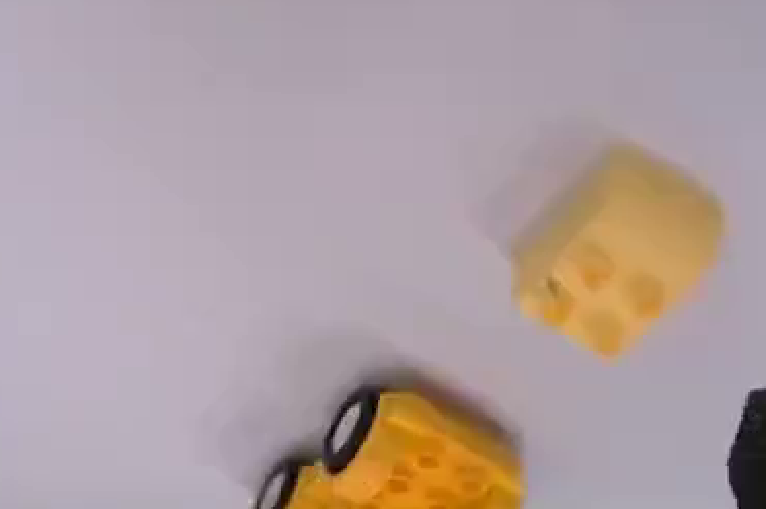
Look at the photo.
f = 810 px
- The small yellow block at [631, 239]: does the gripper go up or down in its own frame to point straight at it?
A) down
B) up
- A) down
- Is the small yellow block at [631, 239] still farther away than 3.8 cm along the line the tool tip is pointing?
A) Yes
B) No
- A) Yes
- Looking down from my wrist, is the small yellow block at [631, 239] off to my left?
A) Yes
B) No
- B) No
